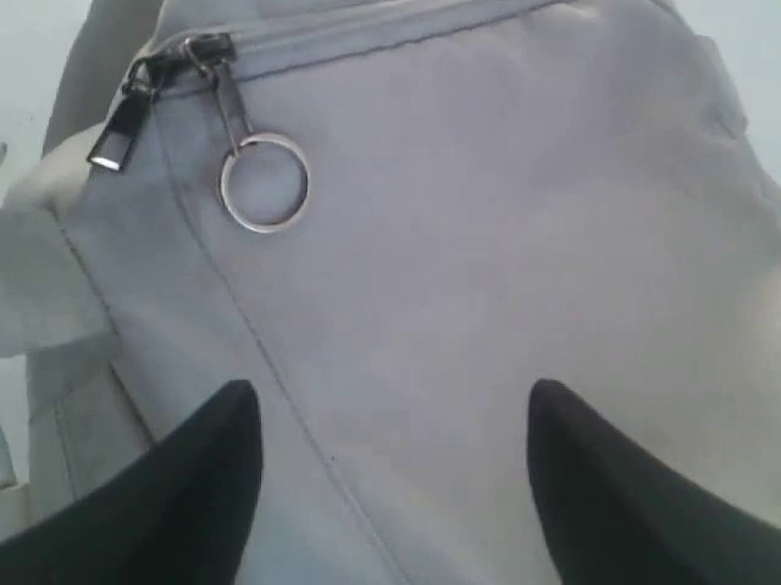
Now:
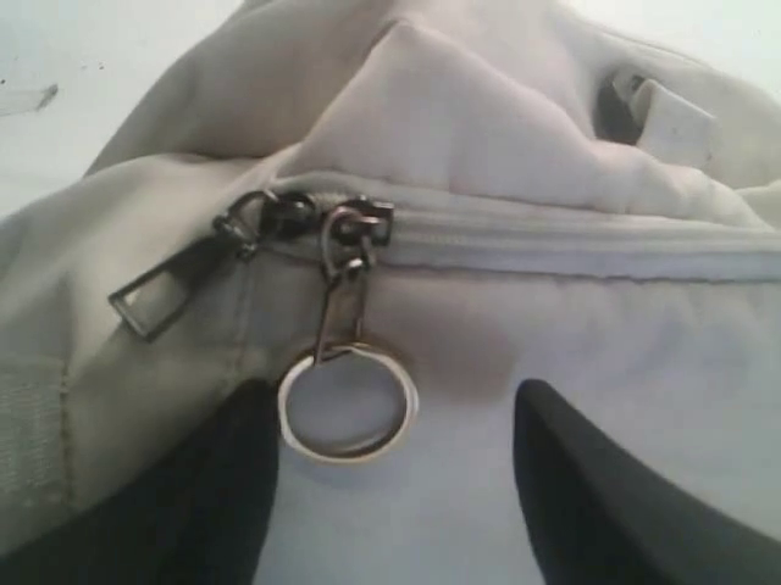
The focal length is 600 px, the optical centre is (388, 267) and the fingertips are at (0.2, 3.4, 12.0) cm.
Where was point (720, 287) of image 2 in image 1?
[475, 30]
